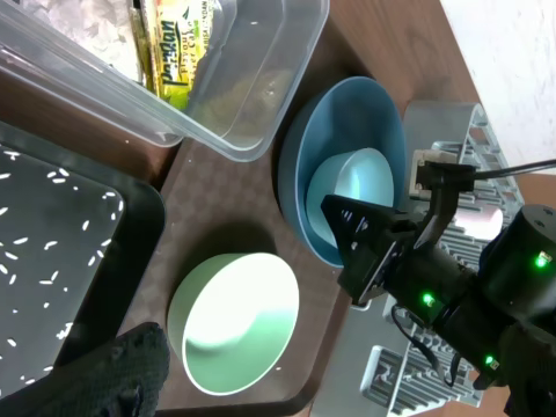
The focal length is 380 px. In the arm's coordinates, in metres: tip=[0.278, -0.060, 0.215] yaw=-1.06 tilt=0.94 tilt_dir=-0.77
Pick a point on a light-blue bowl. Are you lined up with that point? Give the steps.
Light-blue bowl: pixel (346, 122)
Spot straight below the gripper: (41, 213)
Offset right in the picture ≈ 0.297 m
Offset up in the picture ≈ 0.056 m
Picture right, in the arm's axes = (cos(yaw), sin(yaw)) = (cos(-1.06), sin(-1.06)) = (0.489, -0.872)
Picture up, in the arm's axes = (-sin(yaw), cos(yaw)) = (0.872, 0.489)
Move = offset right * picture right + offset up * picture up = 0.297 * (0.489, -0.872) + 0.056 * (0.872, 0.489) = (0.194, -0.232) m
Target = tip + move = (0.278, -0.060) + (0.194, -0.232) = (0.472, -0.292) m
Distance to move = sqrt(0.194^2 + (-0.232)^2) = 0.302 m
Lined up (within 0.02 m)? 0.302 >= 0.02, so no
